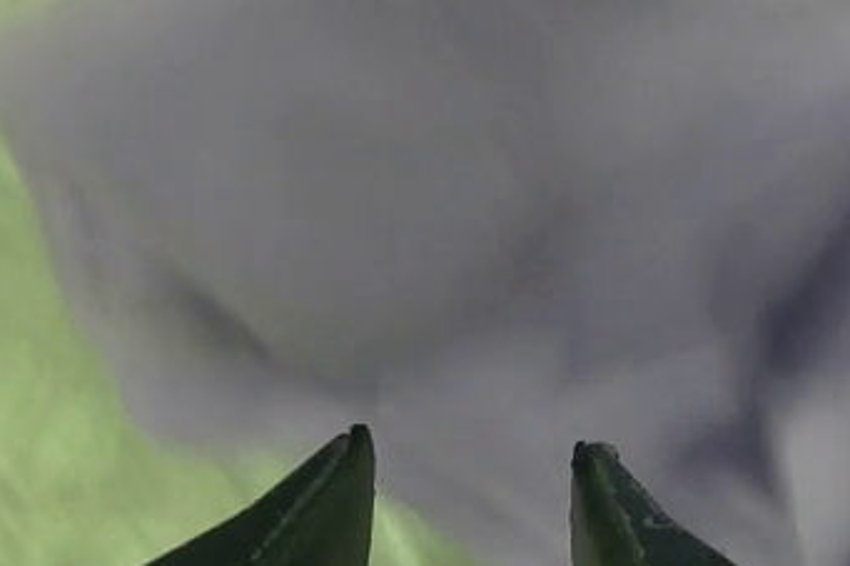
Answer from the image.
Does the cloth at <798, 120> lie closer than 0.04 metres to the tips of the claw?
no

